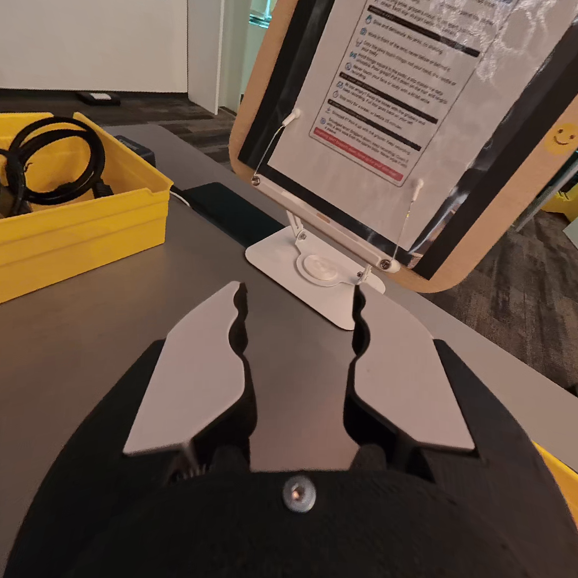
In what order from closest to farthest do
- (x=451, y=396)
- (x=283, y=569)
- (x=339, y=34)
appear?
(x=283, y=569) → (x=451, y=396) → (x=339, y=34)

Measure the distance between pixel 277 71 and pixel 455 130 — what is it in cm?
21.2

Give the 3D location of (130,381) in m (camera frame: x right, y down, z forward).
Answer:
(-0.043, 0.026, 0.079)

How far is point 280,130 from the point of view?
0.347 meters

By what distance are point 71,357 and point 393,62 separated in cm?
43.8

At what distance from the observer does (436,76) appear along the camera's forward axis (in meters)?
0.267

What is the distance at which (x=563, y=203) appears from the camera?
3.951 meters

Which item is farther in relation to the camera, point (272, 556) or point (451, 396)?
point (451, 396)

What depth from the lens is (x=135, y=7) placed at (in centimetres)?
243.6

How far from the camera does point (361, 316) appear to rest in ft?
0.330

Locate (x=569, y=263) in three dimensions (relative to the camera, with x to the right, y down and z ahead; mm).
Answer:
(3056, -275, 2876)

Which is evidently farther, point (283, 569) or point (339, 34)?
point (339, 34)

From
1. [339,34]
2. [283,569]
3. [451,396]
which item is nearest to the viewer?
[283,569]

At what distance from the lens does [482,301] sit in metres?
1.897

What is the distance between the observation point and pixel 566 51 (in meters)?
0.223

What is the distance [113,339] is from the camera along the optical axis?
1.040 feet

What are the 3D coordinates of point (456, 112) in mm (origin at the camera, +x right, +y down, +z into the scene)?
(161, -168, 266)

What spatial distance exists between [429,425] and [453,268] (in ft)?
0.909

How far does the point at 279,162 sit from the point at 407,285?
0.710 ft

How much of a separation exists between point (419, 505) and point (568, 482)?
0.316m

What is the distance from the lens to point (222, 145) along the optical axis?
259.1cm

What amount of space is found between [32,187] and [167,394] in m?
0.530
